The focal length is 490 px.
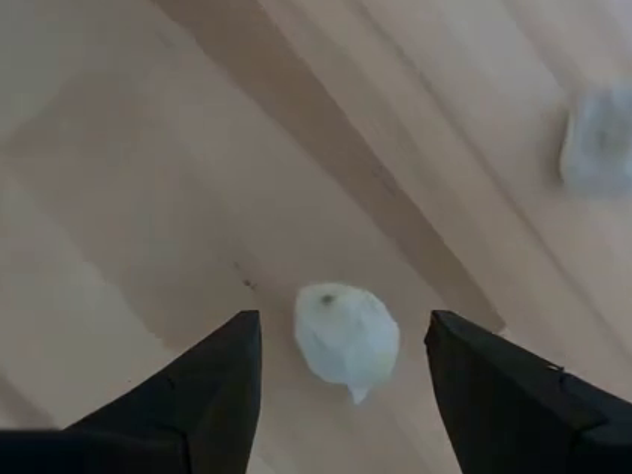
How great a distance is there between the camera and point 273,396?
161 mm

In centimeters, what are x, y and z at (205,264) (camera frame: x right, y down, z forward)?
(-3.6, 0.9, 15.8)

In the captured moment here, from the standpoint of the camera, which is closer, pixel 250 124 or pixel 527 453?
pixel 527 453

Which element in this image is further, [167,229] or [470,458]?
[167,229]

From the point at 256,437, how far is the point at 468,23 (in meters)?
0.154

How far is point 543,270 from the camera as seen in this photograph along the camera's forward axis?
0.167 meters

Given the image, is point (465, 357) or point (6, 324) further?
point (6, 324)

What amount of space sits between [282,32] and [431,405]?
0.133 meters

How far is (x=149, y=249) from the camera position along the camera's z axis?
156 mm

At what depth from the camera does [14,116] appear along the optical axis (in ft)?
0.497

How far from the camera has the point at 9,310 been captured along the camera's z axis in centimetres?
15.4

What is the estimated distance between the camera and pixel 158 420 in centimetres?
5.9

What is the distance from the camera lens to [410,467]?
0.545 ft

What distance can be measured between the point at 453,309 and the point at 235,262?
0.245 ft

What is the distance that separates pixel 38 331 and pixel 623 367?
7.82 inches

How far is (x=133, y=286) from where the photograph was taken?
15.6 centimetres

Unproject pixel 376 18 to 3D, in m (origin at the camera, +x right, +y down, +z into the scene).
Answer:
(0.020, -0.071, 0.160)

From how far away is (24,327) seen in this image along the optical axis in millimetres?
154

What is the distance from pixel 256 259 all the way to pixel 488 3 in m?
0.113

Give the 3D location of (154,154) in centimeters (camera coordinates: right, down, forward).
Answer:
(-5.2, -2.6, 15.6)

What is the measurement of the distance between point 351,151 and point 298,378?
77mm
